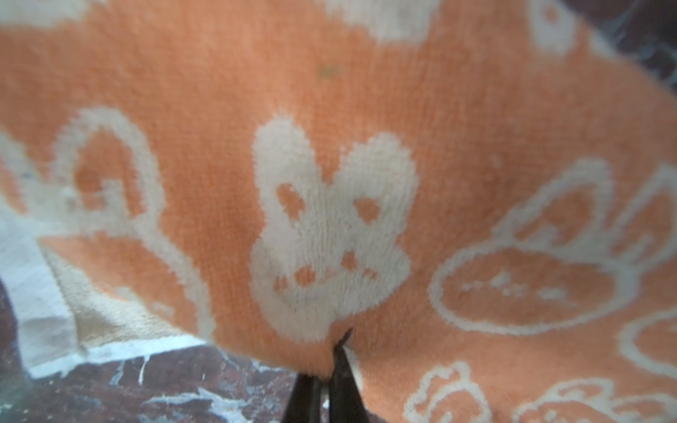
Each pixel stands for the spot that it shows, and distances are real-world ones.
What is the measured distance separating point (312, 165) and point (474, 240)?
0.164ft

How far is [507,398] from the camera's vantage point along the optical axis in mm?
118

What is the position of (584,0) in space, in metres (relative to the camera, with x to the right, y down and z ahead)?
(0.070, -0.057, 0.079)

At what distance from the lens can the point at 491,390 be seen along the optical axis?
116 mm

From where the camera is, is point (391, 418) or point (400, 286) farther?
point (391, 418)

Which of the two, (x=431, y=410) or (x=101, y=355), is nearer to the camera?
(x=101, y=355)

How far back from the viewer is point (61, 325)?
0.294 feet

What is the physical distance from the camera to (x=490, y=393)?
116mm

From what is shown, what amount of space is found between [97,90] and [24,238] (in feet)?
0.222

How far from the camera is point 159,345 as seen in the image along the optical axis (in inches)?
3.82

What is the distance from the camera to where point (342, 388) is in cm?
7.1

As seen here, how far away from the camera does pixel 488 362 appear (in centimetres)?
10.6

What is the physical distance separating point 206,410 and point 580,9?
0.191 meters

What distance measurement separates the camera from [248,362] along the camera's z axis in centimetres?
10.7

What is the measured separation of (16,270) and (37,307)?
0.58 inches

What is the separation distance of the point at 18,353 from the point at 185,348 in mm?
62

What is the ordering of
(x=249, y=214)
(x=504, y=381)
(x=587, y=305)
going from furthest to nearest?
(x=504, y=381) > (x=587, y=305) > (x=249, y=214)

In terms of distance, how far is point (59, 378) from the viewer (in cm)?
9.8

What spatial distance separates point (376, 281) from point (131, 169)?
0.234ft

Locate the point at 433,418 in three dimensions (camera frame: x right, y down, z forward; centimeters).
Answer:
(4.2, 8.6, 12.0)

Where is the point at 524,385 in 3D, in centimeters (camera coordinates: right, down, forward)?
(7.6, 6.7, 11.4)

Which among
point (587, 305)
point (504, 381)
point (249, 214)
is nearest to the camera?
point (249, 214)

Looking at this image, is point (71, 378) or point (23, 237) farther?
point (71, 378)
